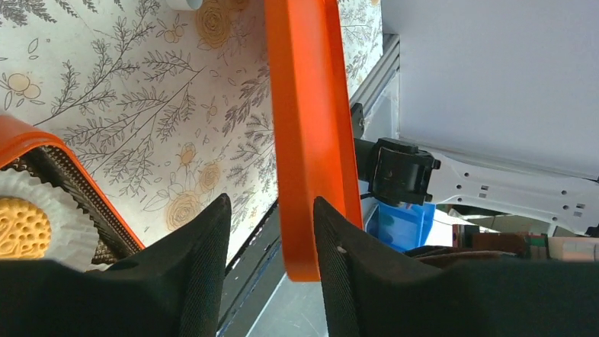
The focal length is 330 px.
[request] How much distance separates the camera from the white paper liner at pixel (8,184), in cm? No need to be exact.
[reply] about 17 cm
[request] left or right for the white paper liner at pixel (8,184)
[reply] left
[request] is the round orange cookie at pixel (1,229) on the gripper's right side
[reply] no
